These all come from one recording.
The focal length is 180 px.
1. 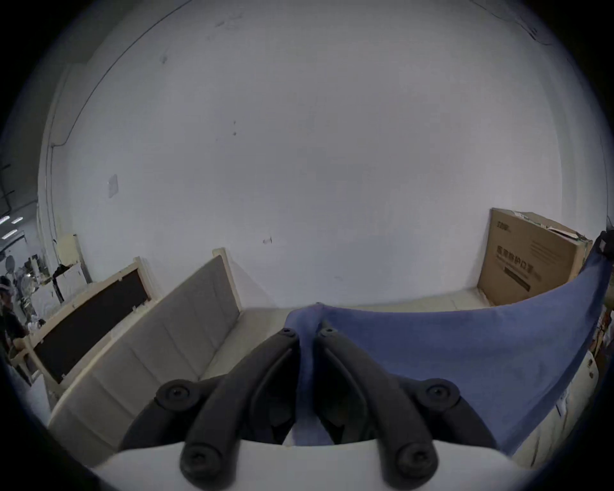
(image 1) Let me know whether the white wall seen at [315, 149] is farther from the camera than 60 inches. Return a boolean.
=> False
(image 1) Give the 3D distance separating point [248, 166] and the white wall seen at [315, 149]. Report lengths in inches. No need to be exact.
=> 13 inches.
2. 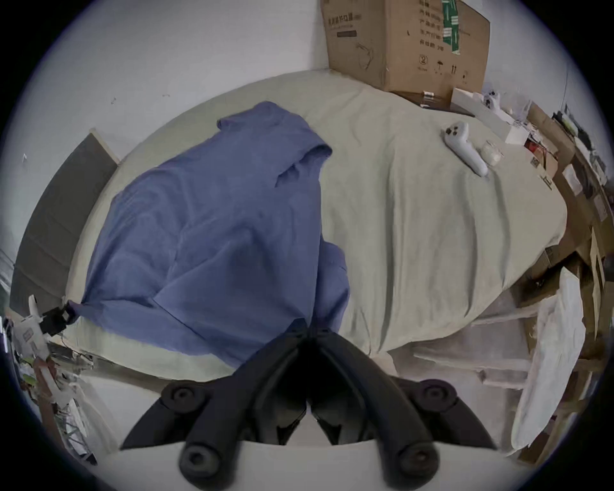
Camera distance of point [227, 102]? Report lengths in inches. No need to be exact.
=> 21 inches.
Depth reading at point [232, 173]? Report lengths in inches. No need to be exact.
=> 10 inches.
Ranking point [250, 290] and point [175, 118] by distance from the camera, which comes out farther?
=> Point [175, 118].
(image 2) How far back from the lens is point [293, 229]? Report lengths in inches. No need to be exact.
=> 8 inches.
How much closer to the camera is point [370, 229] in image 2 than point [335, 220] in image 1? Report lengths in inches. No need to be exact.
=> 25 inches.
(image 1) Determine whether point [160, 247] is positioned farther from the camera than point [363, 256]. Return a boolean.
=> True
